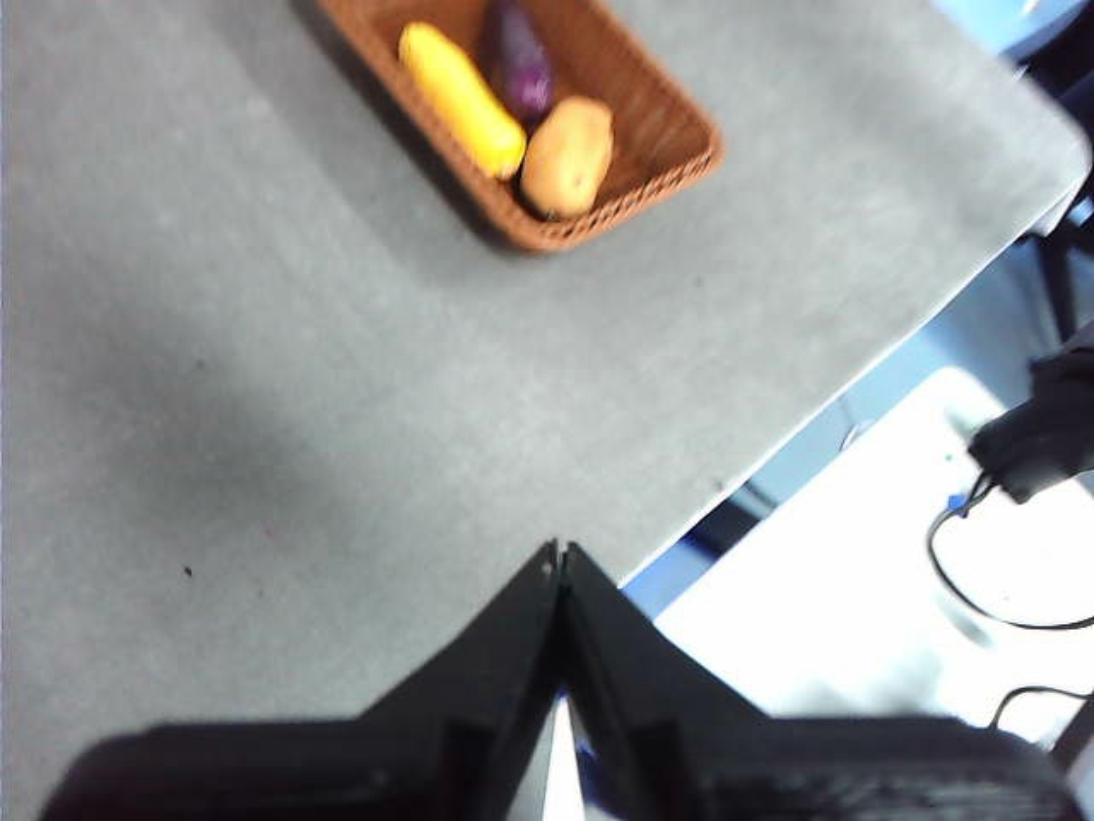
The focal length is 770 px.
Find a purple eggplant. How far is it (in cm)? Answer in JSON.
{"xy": [522, 76], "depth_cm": 55.8}
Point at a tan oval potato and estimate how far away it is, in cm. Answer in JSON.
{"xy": [568, 158], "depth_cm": 52.3}
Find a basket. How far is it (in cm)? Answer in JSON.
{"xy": [667, 141], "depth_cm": 58.1}
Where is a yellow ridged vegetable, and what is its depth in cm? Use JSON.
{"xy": [447, 76], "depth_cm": 53.7}
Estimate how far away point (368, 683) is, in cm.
40.8
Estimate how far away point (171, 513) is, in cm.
41.6
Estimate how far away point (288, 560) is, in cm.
42.2
